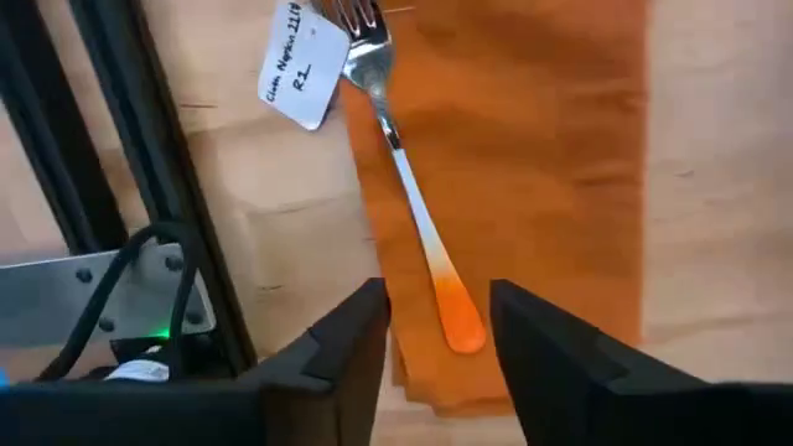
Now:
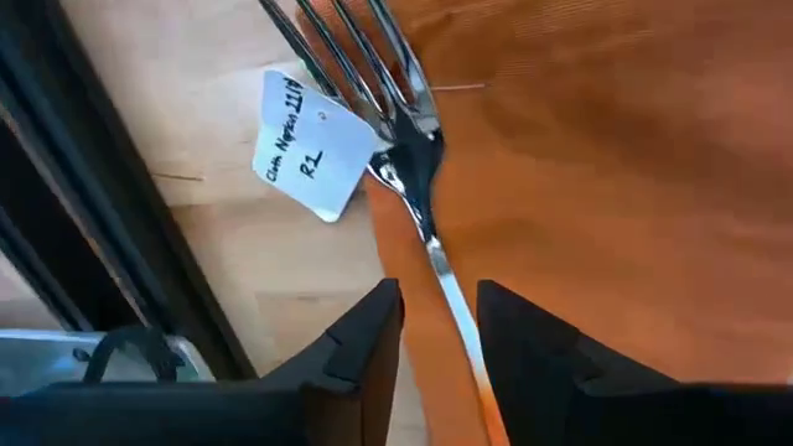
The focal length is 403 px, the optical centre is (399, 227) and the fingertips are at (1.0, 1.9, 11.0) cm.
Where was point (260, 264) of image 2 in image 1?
[254, 181]
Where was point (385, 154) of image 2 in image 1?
[355, 59]
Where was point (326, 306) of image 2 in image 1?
[305, 214]
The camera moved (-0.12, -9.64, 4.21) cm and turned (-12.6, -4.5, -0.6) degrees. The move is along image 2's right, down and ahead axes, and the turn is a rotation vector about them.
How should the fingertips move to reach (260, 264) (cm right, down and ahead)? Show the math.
In image 1: (254, 181)
Lens distortion: small
With the camera's turn undone = (254, 181) rotated by (12.6, 4.5, 0.6) degrees = (284, 88)
Disparity in y = 88 - 264 = -176 px
Pixels from centre = 88 - 227 = -139 px
Depth = (focal length * move down - pixels from centre * move ahead) / disparity = (403 * (-9.64) - (-139) * 4.21) / (-176) = (-3884.92 - (-585.19)) / (-176) = -3299.73 / (-176) = 18.7 cm
Right of the camera = (x - centre x) * depth / focal length = (260 - 399) * 18.7 / 403 = -6.4 cm
Down from the camera = (y - centre y) * depth / focal length = (264 - 227) * 18.7 / 403 = 1.7 cm
From the fingertips = (right, down, depth) - fingertips = (-6.4, 1.7, 18.7) - (1.0, 1.9, 11.0) = (-7.4, -0.2, 7.7) cm
Between the fingers? no
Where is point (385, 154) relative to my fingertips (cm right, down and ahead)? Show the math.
In image 1: (355, 59)
Lens distortion: small
With the camera's turn undone = (355, 59) rotated by (12.6, 4.5, 0.6) degrees = (386, -57)
Disparity in y = -57 - 154 = -211 px
Pixels from centre = -57 - 227 = -284 px
Depth = (focal length * move down - pixels from centre * move ahead) / disparity = (403 * (-9.64) - (-284) * 4.21) / (-211) = (-3884.92 - (-1195.64)) / (-211) = -2689.28 / (-211) = 12.7 cm
Right of the camera = (x - centre x) * depth / focal length = (385 - 399) * 12.7 / 403 = -0.4 cm
Down from the camera = (y - centre y) * depth / focal length = (154 - 227) * 12.7 / 403 = -2.3 cm
From the fingertips = (right, down, depth) - fingertips = (-0.4, -2.3, 12.7) - (1.0, 1.9, 11.0) = (-1.4, -4.2, 1.7) cm
Between the fingers? no
